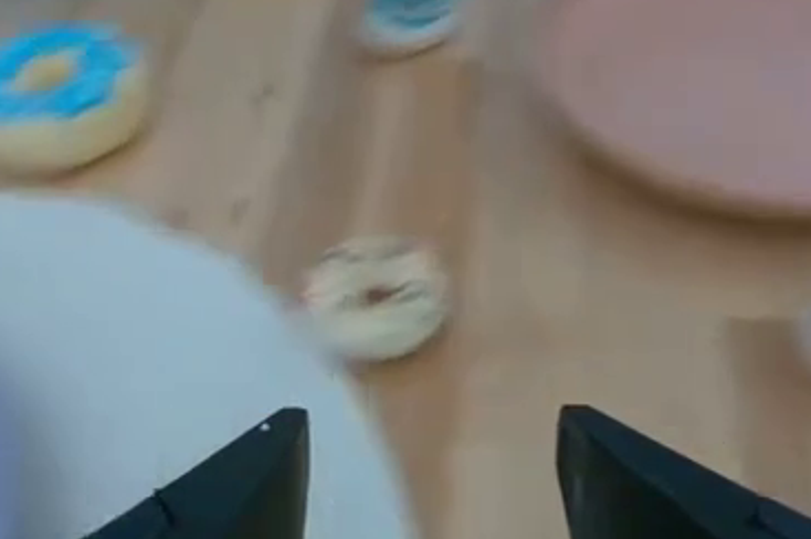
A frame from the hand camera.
How far do I need to slide sideways to line up with the tan mini seen at x=378, y=294? [centimetres] Left: 0.9 centimeters.
How much further along its pointing direction must the tool tip go to reach the level of the tan mini seen at x=378, y=294? [centimetres] 13.0 centimeters.
